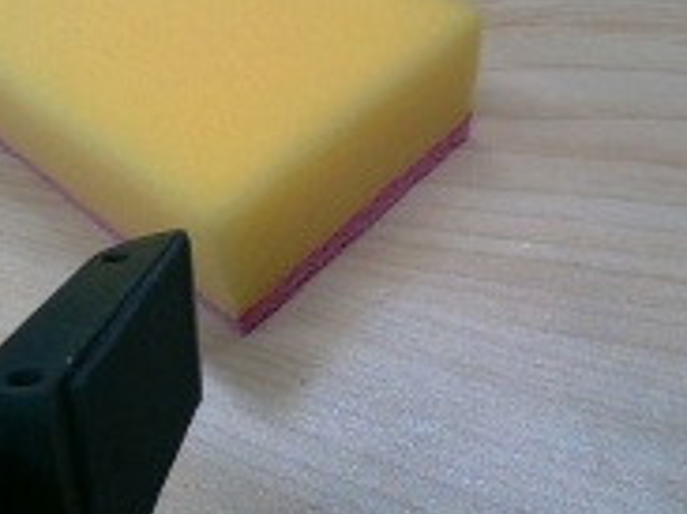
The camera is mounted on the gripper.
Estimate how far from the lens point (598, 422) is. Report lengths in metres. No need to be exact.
0.13 metres
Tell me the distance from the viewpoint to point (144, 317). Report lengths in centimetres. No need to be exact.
8 centimetres
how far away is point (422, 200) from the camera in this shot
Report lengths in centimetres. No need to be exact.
16 centimetres
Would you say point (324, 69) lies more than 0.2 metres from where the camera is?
Nope
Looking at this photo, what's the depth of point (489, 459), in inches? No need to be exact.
5 inches
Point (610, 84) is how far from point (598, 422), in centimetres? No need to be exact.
8 centimetres
